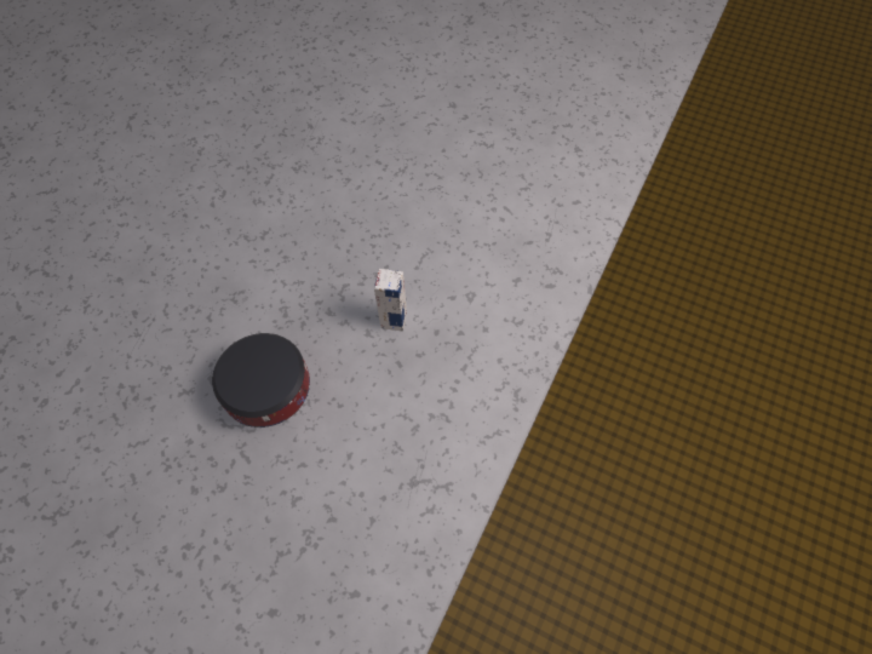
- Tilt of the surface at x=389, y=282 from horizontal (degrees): 1 deg
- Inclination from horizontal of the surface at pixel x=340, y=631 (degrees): 0 deg
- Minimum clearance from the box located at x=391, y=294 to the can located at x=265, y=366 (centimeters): 8.3 centimeters
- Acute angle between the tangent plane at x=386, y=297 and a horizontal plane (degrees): 90 deg
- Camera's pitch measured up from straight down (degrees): 28 deg
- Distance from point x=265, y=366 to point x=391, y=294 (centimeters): 13.4 centimeters
